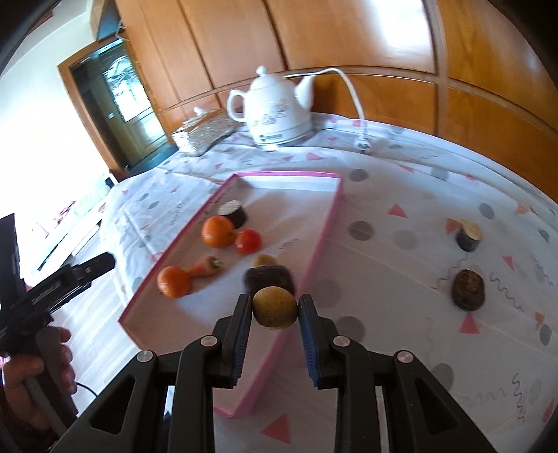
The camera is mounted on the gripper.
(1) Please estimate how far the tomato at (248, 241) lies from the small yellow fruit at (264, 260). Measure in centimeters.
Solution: 3.7 cm
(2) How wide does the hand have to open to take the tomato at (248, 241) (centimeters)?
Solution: 3.1 cm
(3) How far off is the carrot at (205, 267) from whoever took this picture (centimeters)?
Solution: 23.6 cm
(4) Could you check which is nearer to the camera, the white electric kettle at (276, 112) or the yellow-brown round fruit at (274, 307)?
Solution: The yellow-brown round fruit
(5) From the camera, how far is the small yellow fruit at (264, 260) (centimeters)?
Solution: 21.5 cm
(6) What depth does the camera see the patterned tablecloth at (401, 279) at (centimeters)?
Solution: 18.7 cm
